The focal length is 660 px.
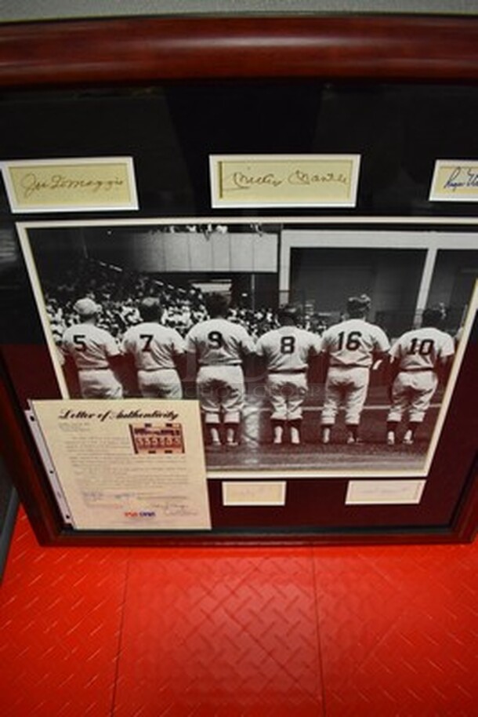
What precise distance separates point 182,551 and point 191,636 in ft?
0.42

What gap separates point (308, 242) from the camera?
62 cm

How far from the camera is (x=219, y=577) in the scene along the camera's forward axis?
0.92 m

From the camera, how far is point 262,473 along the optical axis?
85 centimetres

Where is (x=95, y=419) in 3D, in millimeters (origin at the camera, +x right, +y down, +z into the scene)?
(-170, 72, 778)

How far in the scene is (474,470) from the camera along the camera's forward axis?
2.75 ft

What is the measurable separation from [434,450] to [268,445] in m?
0.21

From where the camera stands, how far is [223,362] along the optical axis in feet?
2.38

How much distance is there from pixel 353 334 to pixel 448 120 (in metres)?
0.24

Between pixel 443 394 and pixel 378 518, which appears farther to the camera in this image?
pixel 378 518

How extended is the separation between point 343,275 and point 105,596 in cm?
56

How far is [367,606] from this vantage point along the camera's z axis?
2.91ft

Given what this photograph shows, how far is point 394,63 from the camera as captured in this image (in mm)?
496

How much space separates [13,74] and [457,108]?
35cm

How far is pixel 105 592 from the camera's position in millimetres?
900

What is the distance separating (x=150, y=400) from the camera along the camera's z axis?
759mm

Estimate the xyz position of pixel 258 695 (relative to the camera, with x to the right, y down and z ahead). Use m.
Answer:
(0.02, 0.41, 0.80)

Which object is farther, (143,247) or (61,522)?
(61,522)

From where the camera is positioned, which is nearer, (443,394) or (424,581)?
(443,394)

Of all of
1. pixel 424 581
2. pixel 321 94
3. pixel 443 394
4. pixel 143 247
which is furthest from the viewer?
pixel 424 581

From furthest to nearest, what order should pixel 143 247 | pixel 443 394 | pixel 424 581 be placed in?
1. pixel 424 581
2. pixel 443 394
3. pixel 143 247

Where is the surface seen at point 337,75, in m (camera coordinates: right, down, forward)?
(0.08, -0.22, 0.50)

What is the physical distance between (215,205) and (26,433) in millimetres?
392
